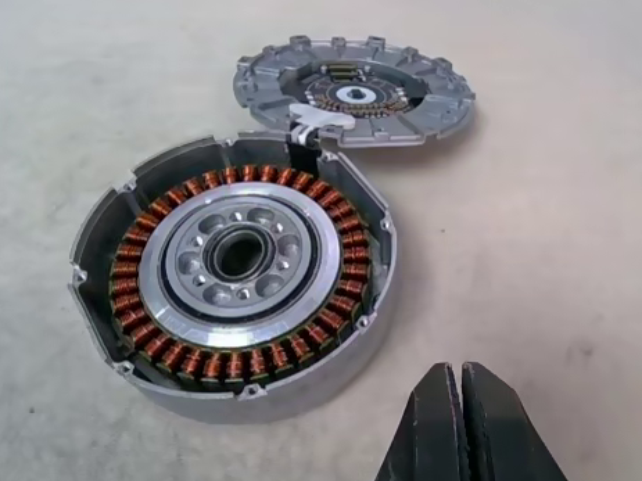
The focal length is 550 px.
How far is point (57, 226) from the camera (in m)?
0.18
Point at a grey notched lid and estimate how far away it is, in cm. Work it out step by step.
Pixel: (404, 97)
Edge pixels: (235, 92), (472, 92)
Span in pixels = 472 - 235 = 237 px
Real span ≈ 9.0 cm
Depth = focal length · real span / span in pixels = 550 · 9.0 / 237 = 20.9 cm
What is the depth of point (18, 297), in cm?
16.4
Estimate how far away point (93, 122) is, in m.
0.21
